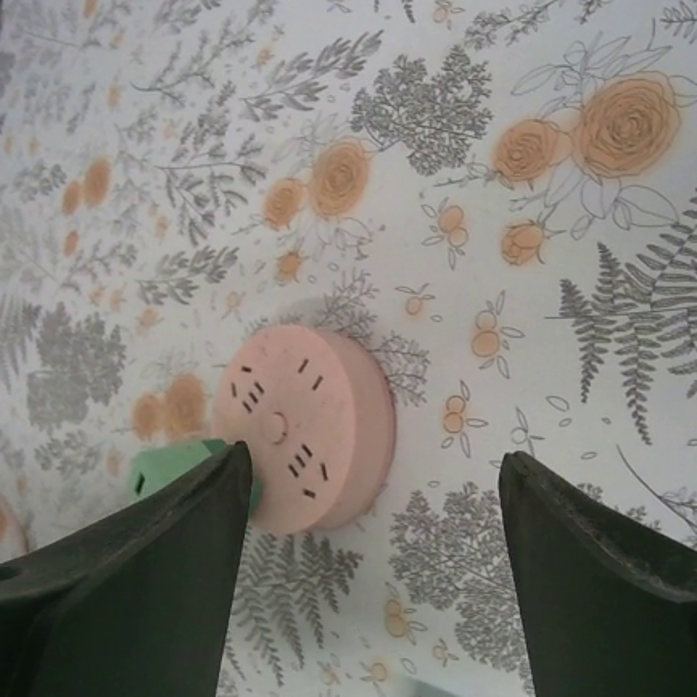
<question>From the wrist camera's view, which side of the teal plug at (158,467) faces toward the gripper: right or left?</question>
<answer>right</answer>
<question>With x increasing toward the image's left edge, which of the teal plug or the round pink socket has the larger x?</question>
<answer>the teal plug</answer>
